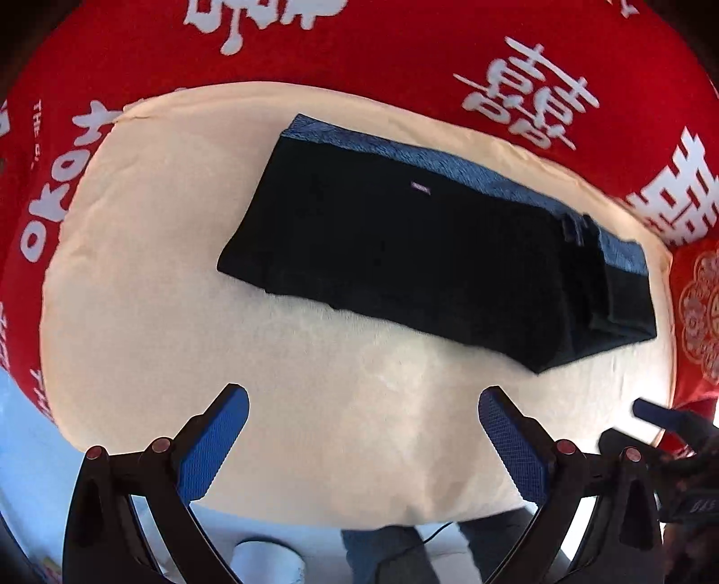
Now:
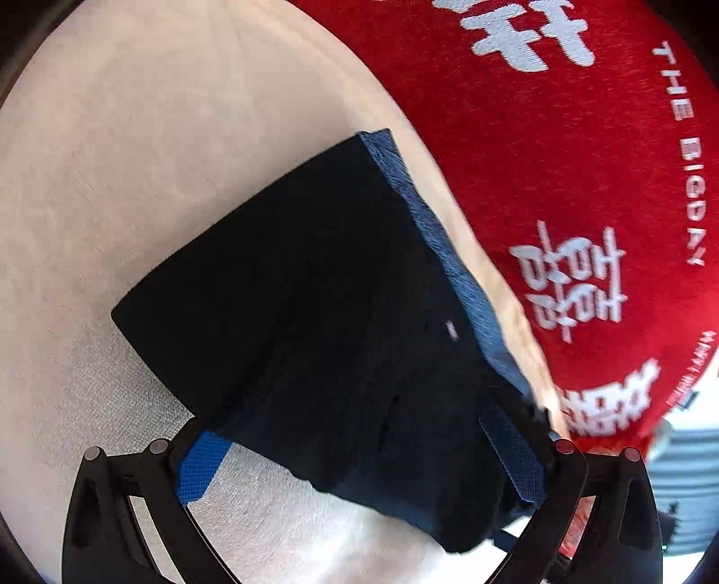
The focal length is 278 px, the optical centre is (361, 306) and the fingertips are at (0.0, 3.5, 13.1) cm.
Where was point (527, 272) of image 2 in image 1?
[489, 113]
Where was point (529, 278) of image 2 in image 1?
[495, 116]
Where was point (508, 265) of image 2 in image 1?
[472, 119]
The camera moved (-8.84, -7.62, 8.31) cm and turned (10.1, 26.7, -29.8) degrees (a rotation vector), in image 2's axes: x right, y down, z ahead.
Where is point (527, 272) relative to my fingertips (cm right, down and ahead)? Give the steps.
In image 1: (489, 113)
Lens distortion: too large to triangulate
Depth ≈ 28.8 cm
Right of the camera ≈ 19.9 cm
Down from the camera ≈ -4.1 cm
Offset = (right, down, depth) - fingertips = (19.9, -4.1, 28.8) - (0.0, 3.5, 13.1) = (19.9, -7.6, 15.7) cm
Would the fingertips close on that exact spot? no
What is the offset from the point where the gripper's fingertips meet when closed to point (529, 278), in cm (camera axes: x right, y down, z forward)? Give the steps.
In image 1: (495, 116)
Lens distortion: too large to triangulate
Depth ≈ 29.2 cm
Right of the camera ≈ 20.4 cm
Down from the camera ≈ -3.4 cm
Offset = (right, down, depth) - fingertips = (20.4, -3.4, 29.2) - (0.0, 3.5, 13.1) = (20.4, -6.9, 16.1) cm
Would the fingertips close on that exact spot? no
